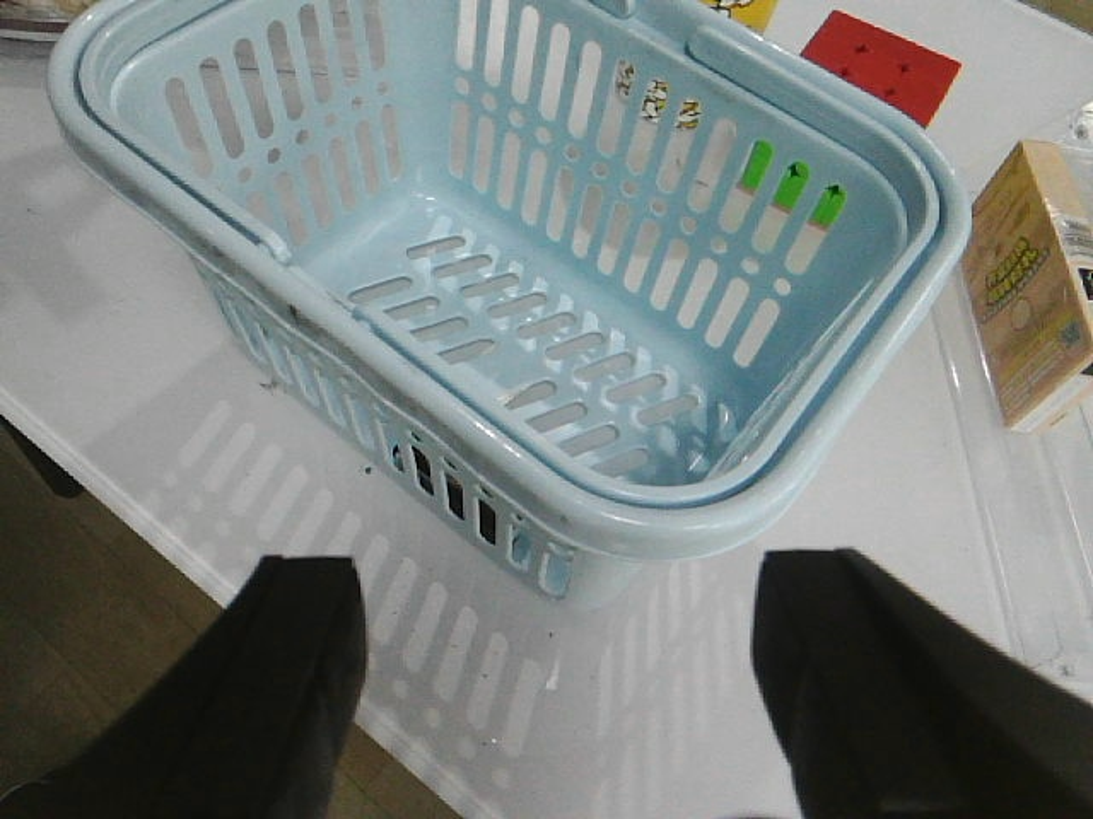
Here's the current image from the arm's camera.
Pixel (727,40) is 18.7 cm above the tabletop.
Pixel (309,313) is 18.5 cm above the tabletop.
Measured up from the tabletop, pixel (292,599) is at 30.3 cm.
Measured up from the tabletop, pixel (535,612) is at 0.0 cm.
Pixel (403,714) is 0.0 cm above the tabletop.
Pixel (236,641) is 30.8 cm above the tabletop.
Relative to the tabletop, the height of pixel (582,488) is 18.4 cm.
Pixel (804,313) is 9.3 cm above the tabletop.
